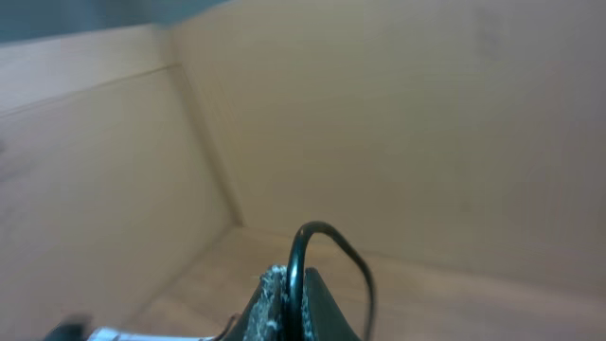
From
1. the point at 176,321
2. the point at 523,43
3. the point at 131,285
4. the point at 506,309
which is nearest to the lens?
the point at 523,43

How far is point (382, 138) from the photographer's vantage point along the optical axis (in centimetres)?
70.7

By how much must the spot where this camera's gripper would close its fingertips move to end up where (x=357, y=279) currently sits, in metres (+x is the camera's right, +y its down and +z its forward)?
(0.157, 0.270, 0.751)

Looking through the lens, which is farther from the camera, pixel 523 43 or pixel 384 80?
pixel 384 80

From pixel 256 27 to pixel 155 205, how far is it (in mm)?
664

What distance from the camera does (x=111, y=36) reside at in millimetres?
925

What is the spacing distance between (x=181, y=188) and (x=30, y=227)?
43.0cm

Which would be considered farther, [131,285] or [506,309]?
[131,285]

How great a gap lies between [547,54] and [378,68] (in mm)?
278

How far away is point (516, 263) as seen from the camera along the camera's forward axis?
2.178 feet

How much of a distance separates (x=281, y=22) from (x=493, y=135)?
0.513 metres

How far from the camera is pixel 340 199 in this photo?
2.869 ft

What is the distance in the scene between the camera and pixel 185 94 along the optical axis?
106.7 centimetres

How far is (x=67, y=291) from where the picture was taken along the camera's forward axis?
841mm

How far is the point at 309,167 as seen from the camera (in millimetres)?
887

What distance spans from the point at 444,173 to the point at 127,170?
90.5 centimetres

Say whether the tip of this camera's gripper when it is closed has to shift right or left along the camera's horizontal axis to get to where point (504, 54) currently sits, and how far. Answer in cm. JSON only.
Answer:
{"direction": "right", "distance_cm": 33.6}

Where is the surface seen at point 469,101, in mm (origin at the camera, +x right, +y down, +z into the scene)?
(312, -125, 566)

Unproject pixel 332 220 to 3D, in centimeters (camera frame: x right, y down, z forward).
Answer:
(9.8, 15.5, 93.5)

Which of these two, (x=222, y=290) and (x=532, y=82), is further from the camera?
(x=222, y=290)

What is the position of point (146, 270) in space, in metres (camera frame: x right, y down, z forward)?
(-0.512, 0.337, 1.015)

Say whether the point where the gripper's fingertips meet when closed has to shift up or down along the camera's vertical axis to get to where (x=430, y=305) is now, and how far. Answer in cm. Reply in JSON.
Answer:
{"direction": "down", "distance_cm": 28.3}

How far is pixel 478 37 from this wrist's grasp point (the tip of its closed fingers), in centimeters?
57.3

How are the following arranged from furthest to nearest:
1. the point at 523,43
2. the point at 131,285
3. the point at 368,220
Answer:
the point at 131,285 > the point at 368,220 > the point at 523,43

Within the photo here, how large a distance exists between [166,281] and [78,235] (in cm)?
33.8

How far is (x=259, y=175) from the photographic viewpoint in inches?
40.79

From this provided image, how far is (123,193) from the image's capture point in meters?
0.953
